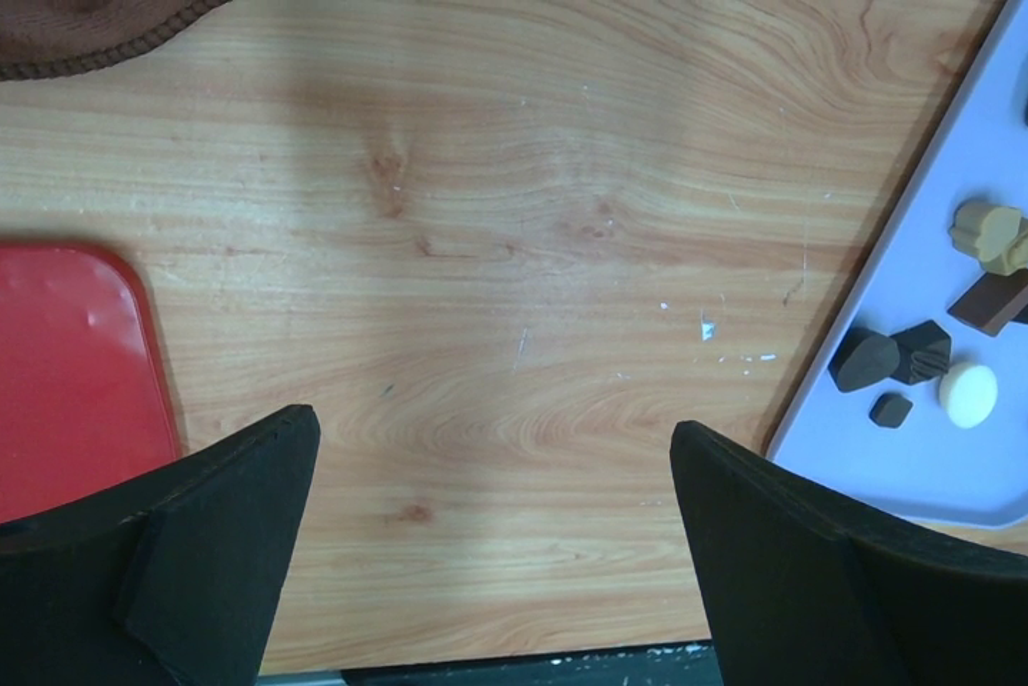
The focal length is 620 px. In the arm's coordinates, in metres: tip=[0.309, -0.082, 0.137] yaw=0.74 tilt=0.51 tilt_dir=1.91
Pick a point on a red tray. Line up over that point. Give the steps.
Red tray: pixel (27, 415)
Where the gripper would land: (434, 275)
Offset right in the picture ≈ -0.172 m
Offset up in the picture ≈ -0.052 m
Picture right, in the arm's axes = (cos(yaw), sin(yaw)) = (cos(0.74), sin(0.74)) = (0.738, 0.674)
Picture up, in the arm's axes = (-sin(yaw), cos(yaw)) = (-0.674, 0.738)
Move = offset right · picture right + offset up · picture up = -0.172 · (0.738, 0.674) + (-0.052) · (-0.674, 0.738) = (-0.092, -0.154) m
Goal = tip + move = (0.309, -0.082) + (-0.092, -0.154) = (0.217, -0.236) m
Length of the move = √((-0.092)² + (-0.154)²) = 0.179 m
Lined up before the move (within 0.02 m)? 0.179 ≥ 0.02, so no
